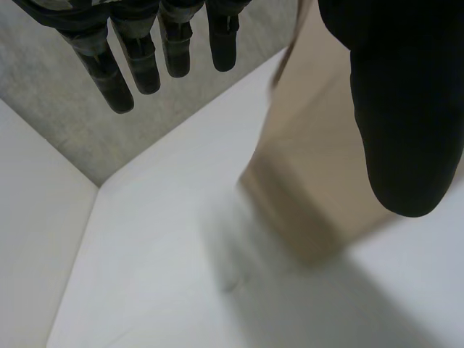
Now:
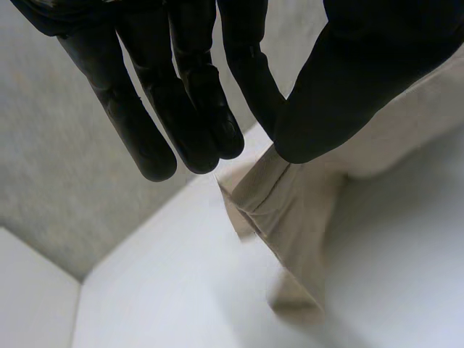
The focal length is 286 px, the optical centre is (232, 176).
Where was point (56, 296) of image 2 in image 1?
[72, 193]
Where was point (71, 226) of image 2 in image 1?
[90, 129]
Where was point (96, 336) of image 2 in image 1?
[104, 231]
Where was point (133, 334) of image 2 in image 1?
[138, 231]
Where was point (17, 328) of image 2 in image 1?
[30, 210]
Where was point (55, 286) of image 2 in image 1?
[71, 184]
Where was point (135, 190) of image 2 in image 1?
[157, 98]
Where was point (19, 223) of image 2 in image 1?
[39, 118]
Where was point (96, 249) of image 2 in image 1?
[114, 157]
